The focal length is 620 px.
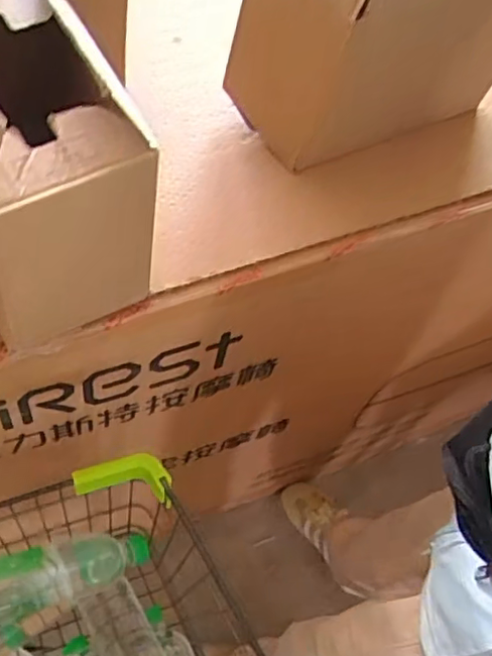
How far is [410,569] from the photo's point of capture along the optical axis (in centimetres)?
71.6

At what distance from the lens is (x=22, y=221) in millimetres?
404

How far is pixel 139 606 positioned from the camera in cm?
69.0

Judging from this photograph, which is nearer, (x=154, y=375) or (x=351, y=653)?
(x=351, y=653)

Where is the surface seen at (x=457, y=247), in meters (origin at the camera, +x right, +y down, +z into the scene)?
(0.215, -0.075, 0.751)

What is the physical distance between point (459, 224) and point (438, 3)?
205mm

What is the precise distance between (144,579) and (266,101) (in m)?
0.55

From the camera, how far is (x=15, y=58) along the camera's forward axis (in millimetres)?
507

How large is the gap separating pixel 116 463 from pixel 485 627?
30.5 centimetres

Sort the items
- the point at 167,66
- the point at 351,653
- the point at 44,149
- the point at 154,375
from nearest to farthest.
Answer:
the point at 44,149
the point at 351,653
the point at 154,375
the point at 167,66

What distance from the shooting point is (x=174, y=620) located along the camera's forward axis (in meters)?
0.71

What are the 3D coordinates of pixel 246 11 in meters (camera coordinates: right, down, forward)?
(-0.009, -0.274, 0.624)

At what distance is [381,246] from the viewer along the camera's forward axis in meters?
0.67

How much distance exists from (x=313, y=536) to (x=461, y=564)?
0.78m

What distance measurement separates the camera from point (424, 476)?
1.45 m

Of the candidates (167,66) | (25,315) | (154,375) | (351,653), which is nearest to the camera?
(25,315)

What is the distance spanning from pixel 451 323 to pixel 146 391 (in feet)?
1.52

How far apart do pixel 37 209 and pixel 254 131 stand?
35.0cm

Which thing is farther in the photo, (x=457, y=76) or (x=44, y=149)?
(x=457, y=76)

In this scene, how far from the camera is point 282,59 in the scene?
25.63 inches

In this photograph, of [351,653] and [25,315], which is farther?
[351,653]

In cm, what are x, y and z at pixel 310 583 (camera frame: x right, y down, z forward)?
(12.2, 51.1, 121.3)

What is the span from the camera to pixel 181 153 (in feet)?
2.19
